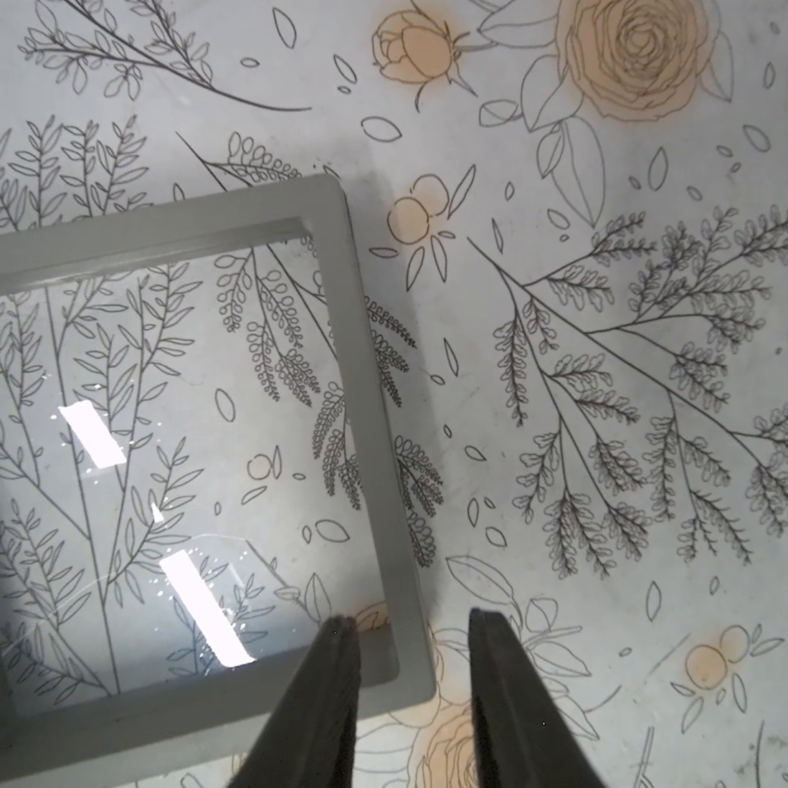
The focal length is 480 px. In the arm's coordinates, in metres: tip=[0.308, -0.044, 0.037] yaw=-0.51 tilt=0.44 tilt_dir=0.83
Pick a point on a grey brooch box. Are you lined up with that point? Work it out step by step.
Grey brooch box: pixel (156, 729)
Where the gripper would land: (399, 598)
Error right in the picture ≈ -0.055 m
Error up in the picture ≈ -0.029 m
Picture right, in the arm's axes = (cos(yaw), sin(yaw)) = (cos(-0.51), sin(-0.51)) = (0.873, -0.488)
Picture up, in the arm's axes = (-sin(yaw), cos(yaw)) = (0.488, 0.873)
Move = error right * picture right + error up * picture up = -0.055 * (0.873, -0.488) + (-0.029) * (0.488, 0.873) = (-0.062, 0.002) m
Goal = tip + move = (0.308, -0.044) + (-0.062, 0.002) = (0.246, -0.042) m
Length of the move = sqrt((-0.062)^2 + 0.002^2) = 0.062 m
Lined up (within 0.02 m)? 0.062 >= 0.02, so no
